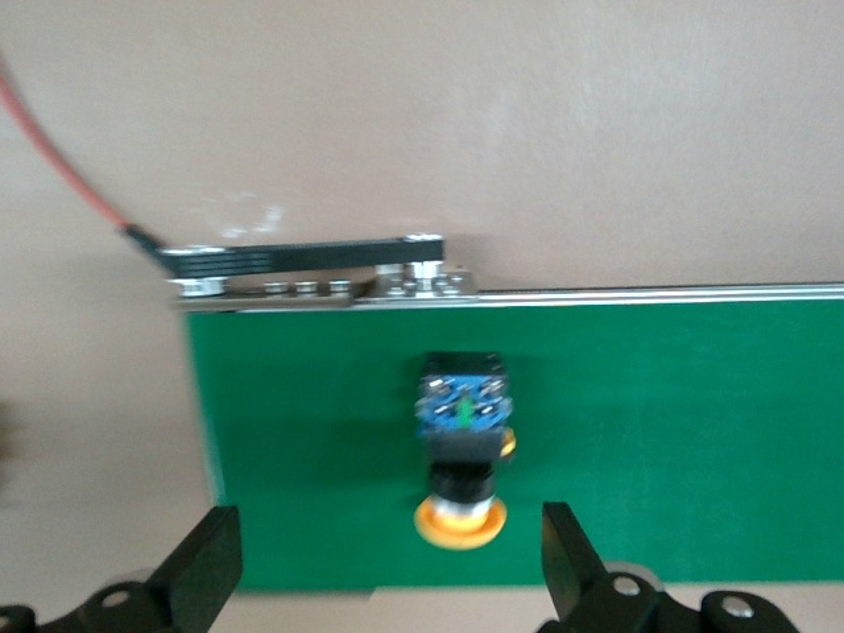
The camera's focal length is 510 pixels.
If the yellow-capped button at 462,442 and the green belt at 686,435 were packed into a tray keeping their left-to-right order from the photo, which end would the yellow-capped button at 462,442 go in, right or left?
left
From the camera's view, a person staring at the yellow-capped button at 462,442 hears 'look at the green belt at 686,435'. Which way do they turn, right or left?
right
